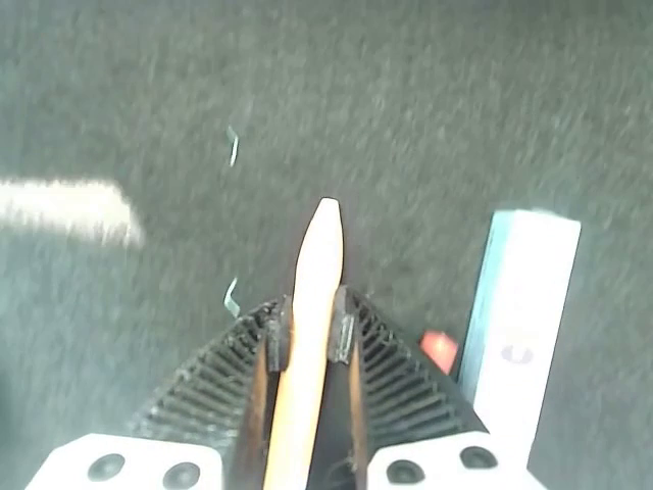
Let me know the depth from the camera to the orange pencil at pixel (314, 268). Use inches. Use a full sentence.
The orange pencil at pixel (314, 268) lies at roughly 5.3 in from the camera.
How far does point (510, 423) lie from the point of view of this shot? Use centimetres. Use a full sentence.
In this image, the depth of point (510, 423) is roughly 13.0 cm.
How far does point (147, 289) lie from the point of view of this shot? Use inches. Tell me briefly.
Point (147, 289) sits 5.6 in from the camera.
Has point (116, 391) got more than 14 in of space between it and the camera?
No
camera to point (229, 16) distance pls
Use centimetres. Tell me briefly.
The distance between the lens and point (229, 16) is 13.7 cm.
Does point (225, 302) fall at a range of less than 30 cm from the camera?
Yes
